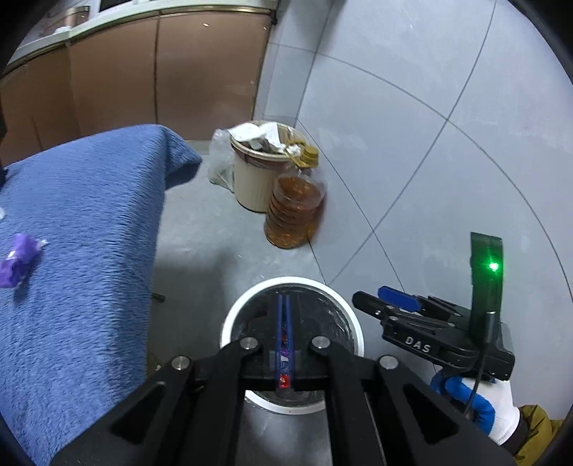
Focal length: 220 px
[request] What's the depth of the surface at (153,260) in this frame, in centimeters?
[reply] Close to 22.0 cm.
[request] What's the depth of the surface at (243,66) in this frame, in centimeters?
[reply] Close to 68.6 cm.
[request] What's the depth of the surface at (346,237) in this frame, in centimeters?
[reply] Close to 58.3 cm.
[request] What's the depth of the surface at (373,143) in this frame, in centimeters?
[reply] Close to 43.1 cm.
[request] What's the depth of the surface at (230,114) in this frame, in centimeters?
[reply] Close to 86.7 cm.
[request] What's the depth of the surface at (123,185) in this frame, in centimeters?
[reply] Close to 19.2 cm.
